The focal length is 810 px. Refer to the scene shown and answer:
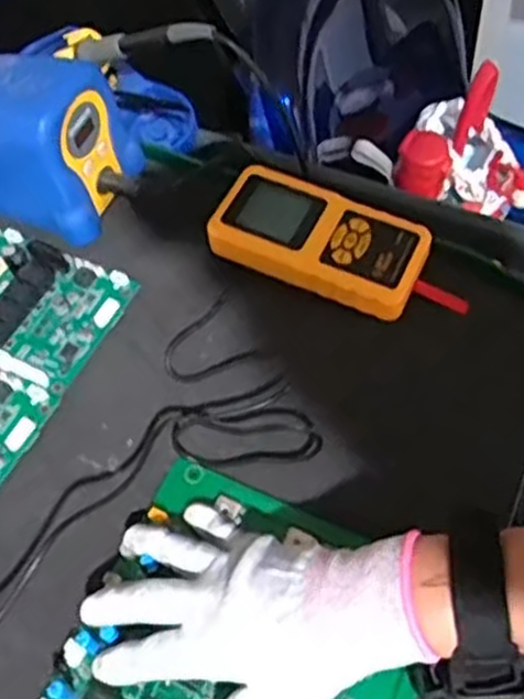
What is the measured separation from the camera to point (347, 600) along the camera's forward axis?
36.6cm

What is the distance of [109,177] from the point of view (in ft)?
1.90

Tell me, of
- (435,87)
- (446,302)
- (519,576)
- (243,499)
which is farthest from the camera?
(435,87)

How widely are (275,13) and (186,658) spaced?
2.639ft

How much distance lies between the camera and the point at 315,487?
1.572 ft

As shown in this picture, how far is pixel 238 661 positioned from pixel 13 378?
0.24 metres

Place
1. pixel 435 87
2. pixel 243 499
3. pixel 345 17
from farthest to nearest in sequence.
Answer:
pixel 435 87, pixel 345 17, pixel 243 499

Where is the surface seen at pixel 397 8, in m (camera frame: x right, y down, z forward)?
(0.168, -0.423, 0.959)

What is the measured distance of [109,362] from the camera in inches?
21.27

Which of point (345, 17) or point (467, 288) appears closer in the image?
point (467, 288)

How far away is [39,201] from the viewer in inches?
21.82

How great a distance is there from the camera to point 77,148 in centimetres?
54.1

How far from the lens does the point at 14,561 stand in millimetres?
478

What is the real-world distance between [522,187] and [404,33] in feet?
0.83

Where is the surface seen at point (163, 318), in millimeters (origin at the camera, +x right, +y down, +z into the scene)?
(-66, -21, 551)

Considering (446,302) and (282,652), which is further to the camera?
(446,302)

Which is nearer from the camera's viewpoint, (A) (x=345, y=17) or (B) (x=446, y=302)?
(B) (x=446, y=302)

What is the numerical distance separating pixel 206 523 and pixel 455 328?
8.23 inches

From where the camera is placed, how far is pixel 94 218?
1.885 feet

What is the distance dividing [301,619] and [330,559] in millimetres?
31

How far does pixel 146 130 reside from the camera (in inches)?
26.35

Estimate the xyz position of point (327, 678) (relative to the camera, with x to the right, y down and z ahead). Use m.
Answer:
(0.029, 0.143, 0.372)

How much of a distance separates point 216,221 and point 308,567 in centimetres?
24.7
